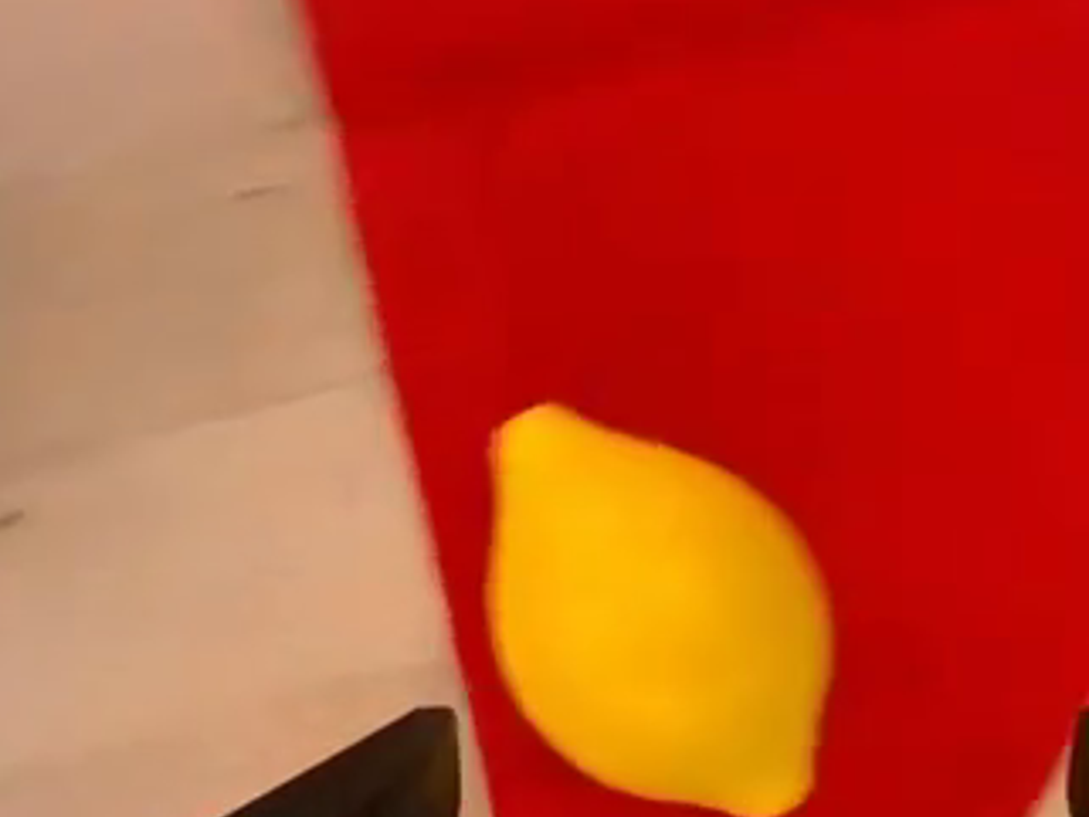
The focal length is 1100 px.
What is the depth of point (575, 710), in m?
0.14
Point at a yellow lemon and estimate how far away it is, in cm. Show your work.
Position in the image: (663, 652)
Endpoints: (486, 577), (834, 653)
Size in the image = √((834 − 486)² + (653 − 577)²) = 356 px
Real size ≈ 4.6 cm
Distance = focal length × real size / size in the image = 1100 × 4.6 / 356 = 14.2 cm
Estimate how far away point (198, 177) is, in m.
0.17
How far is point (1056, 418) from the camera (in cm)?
16.6
